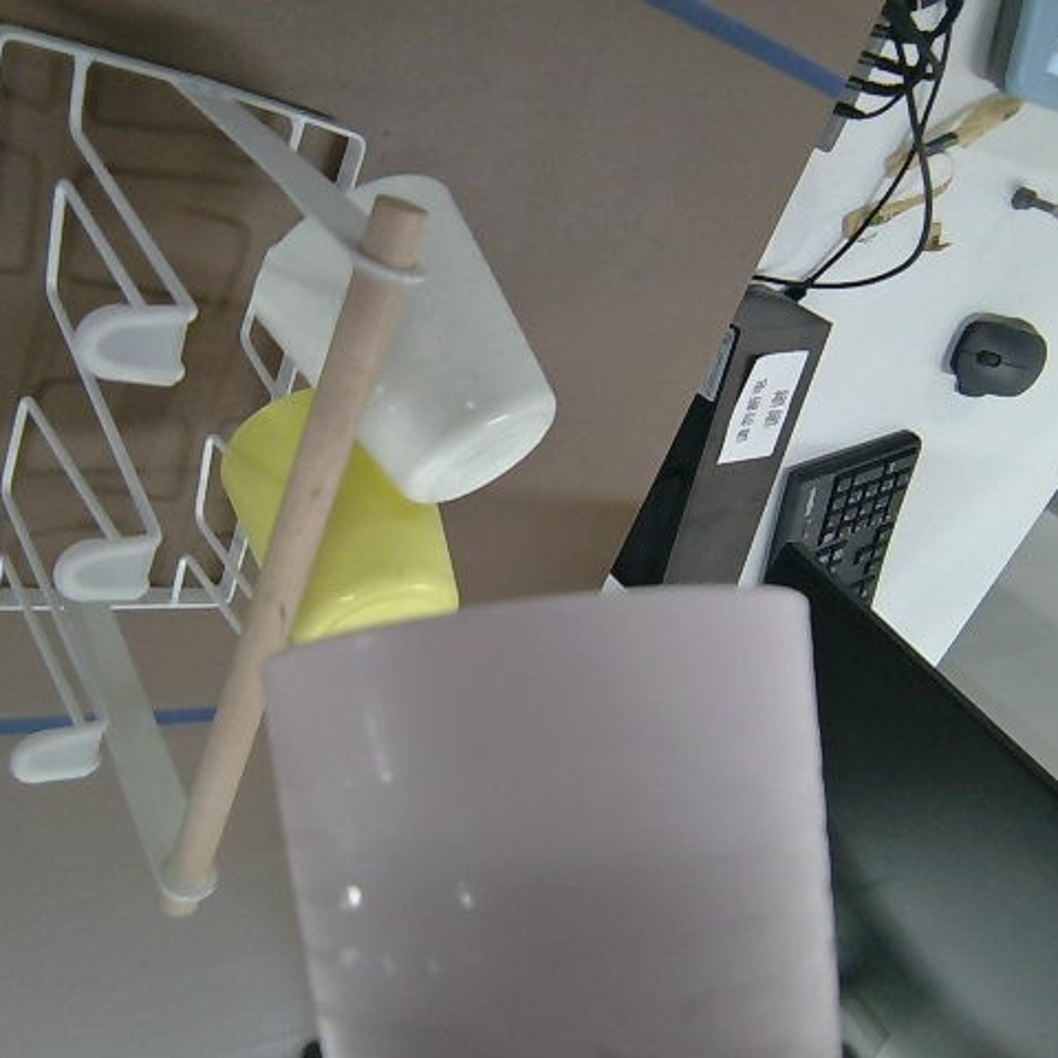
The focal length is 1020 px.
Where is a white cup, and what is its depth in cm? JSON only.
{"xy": [554, 810], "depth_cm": 10.3}
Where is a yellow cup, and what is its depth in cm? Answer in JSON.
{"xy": [382, 571], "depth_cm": 32.1}
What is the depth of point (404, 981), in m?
0.109
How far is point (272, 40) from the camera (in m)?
0.369
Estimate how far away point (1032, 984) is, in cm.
52.0
